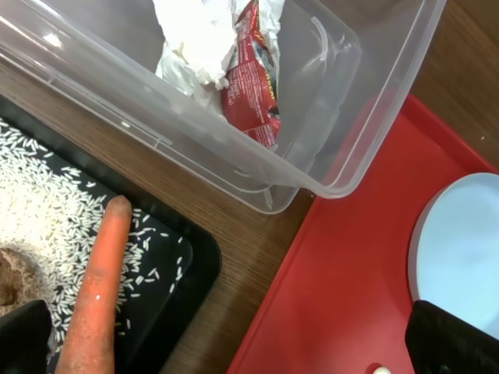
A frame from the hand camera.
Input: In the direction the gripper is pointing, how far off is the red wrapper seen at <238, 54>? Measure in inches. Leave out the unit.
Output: 7.5
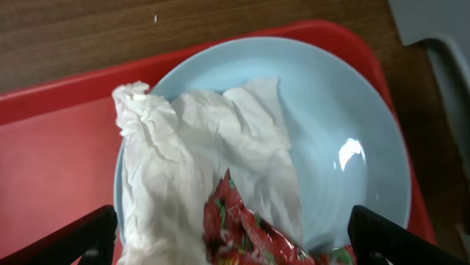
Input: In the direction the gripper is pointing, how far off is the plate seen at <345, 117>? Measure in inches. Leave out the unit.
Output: 3.2
